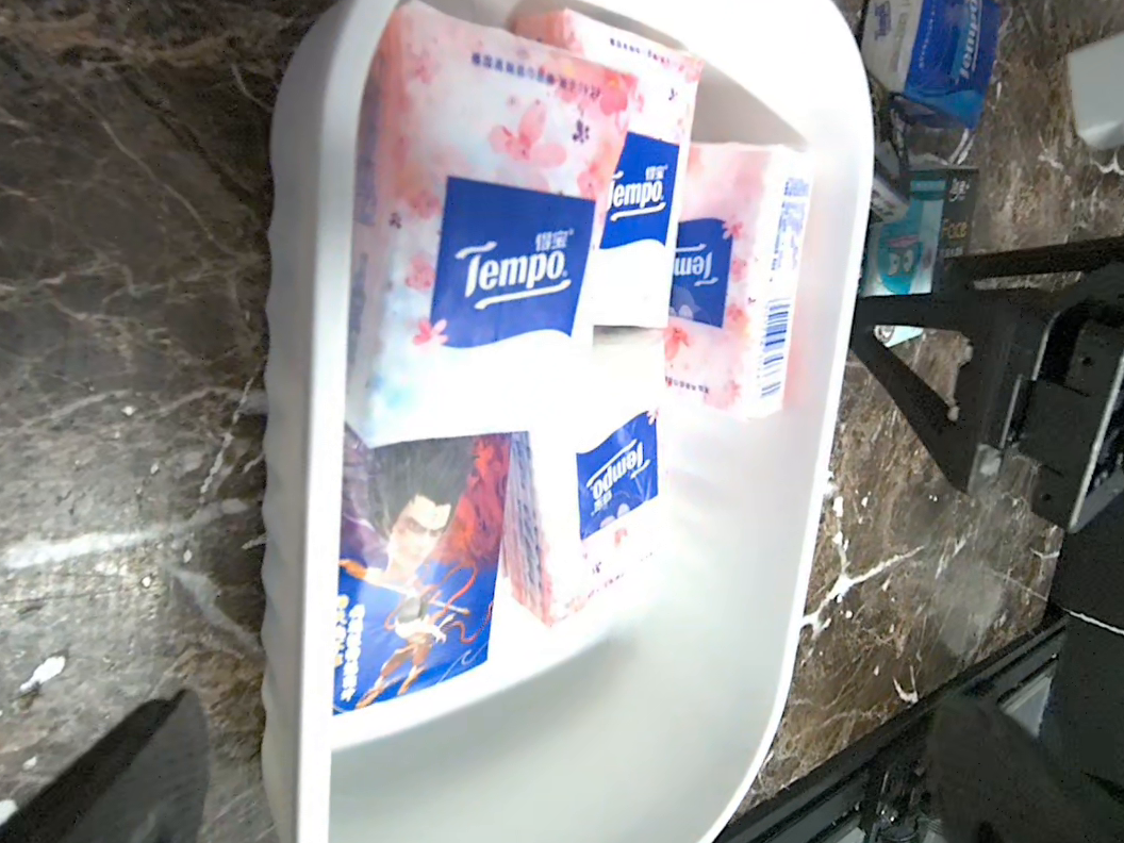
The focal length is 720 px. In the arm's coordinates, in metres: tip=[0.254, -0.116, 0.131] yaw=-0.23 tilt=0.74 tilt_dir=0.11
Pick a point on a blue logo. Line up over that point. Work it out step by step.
Blue logo: pixel (499, 241)
Where the gripper would land: (341, 509)
Error right in the image ~ 0.023 m
Error up in the image ~ 0.056 m
Image right, in the arm's axes = (cos(yaw), sin(yaw)) = (cos(-0.23), sin(-0.23)) = (0.974, -0.228)
Image up, in the arm's axes = (-sin(yaw), cos(yaw)) = (0.228, 0.974)
Move = error right * image right + error up * image up = 0.023 * (0.974, -0.228) + 0.056 * (0.228, 0.974) = (0.035, 0.049) m
Goal = tip + move = (0.254, -0.116) + (0.035, 0.049) = (0.289, -0.067) m
Length of the move = sqrt(0.035**2 + 0.049**2) = 0.060 m
Lined up before moving (within 0.02 m)? 0.060 >= 0.02, so no
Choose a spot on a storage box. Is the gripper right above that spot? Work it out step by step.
Storage box: pixel (579, 826)
Where the gripper would land: (341, 509)
Error right in the image ~ 0.061 m
Error up in the image ~ -0.116 m
Image right, in the arm's axes = (cos(yaw), sin(yaw)) = (cos(-0.23), sin(-0.23)) = (0.974, -0.228)
Image up, in the arm's axes = (-sin(yaw), cos(yaw)) = (0.228, 0.974)
Move = error right * image right + error up * image up = 0.061 * (0.974, -0.228) + (-0.116) * (0.228, 0.974) = (0.033, -0.127) m
Goal = tip + move = (0.254, -0.116) + (0.033, -0.127) = (0.287, -0.243) m
Length of the move = sqrt(0.033**2 + (-0.127)**2) = 0.131 m
Lined up (within 0.02 m)? 0.131 >= 0.02, so no
